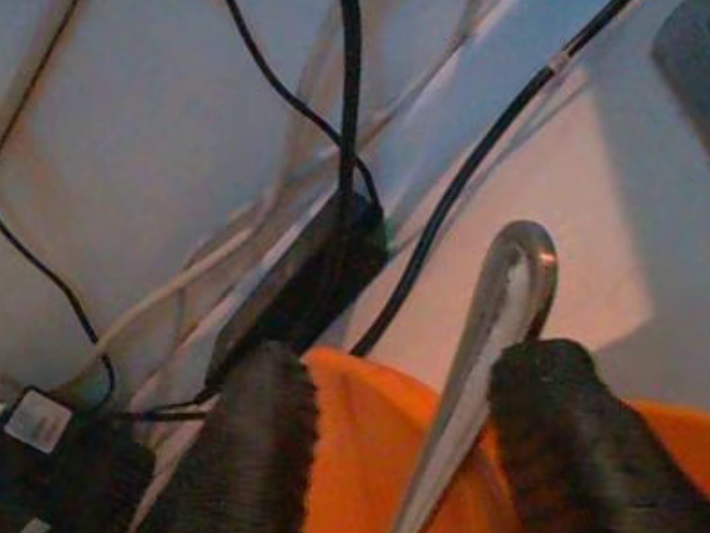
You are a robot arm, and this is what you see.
Check which of the spot at pixel column 26, row 167 and the thin metal utensil handle located at column 480, row 354 is farther from the camera. Reply in plain English. the spot at pixel column 26, row 167
How far is the spot at pixel column 64, row 8 from me, looking through this camera? Reply in plain English. The spot at pixel column 64, row 8 sits about 352mm away.
the depth at the spot at pixel column 589, row 399? Reply in plain English. Maybe 81mm.
I want to know how far the spot at pixel column 180, row 29 is from the thin metal utensil handle located at column 480, row 354. Reply in plain English. Around 293mm.
Depth estimate for the spot at pixel column 176, row 9, please. Reply in plain English. It's roughly 344mm from the lens.
Straight-line distance, the spot at pixel column 26, row 167 to the spot at pixel column 176, row 9? Reply in plain English. Around 136mm.
I need to know if the spot at pixel column 178, row 120 is closer than 500mm to the camera. Reply YES or NO. YES.
Roughly how far is the spot at pixel column 589, row 399 from the spot at pixel column 513, row 160 in the actual scene? Reply in plain English. I'd say 252mm.
